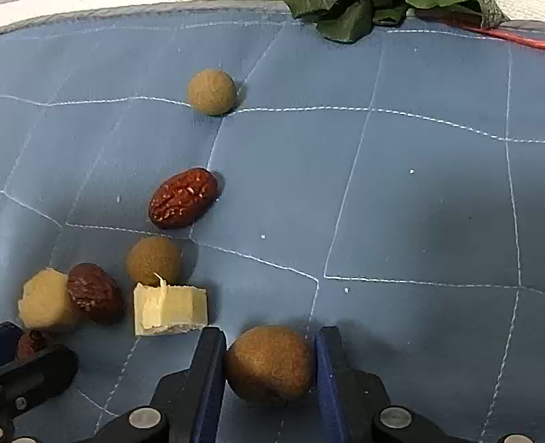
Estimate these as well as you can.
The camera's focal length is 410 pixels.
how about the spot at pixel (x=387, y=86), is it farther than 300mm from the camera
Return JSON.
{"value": false}
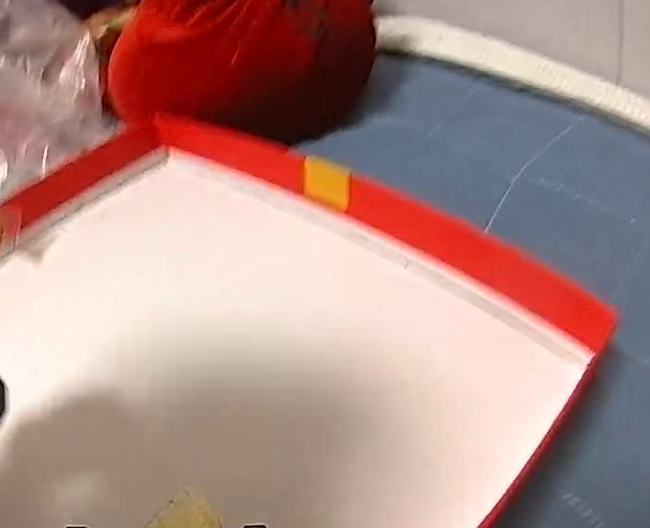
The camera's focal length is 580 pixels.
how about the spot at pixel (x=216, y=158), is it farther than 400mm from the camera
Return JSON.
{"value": false}
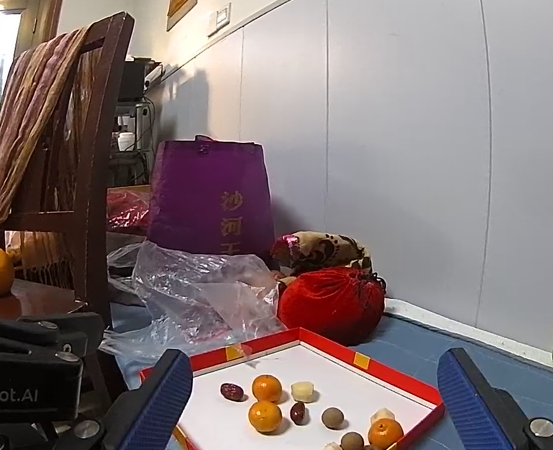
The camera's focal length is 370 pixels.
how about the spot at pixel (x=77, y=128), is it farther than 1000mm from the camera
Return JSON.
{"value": false}
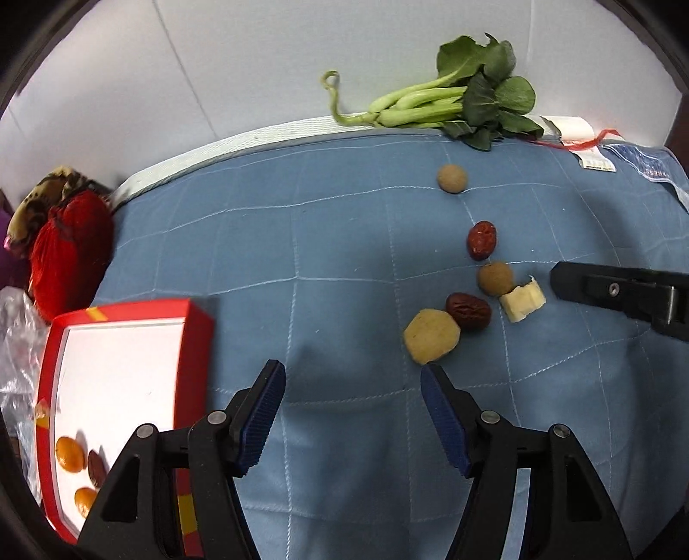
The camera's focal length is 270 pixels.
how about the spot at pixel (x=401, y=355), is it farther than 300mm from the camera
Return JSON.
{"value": false}
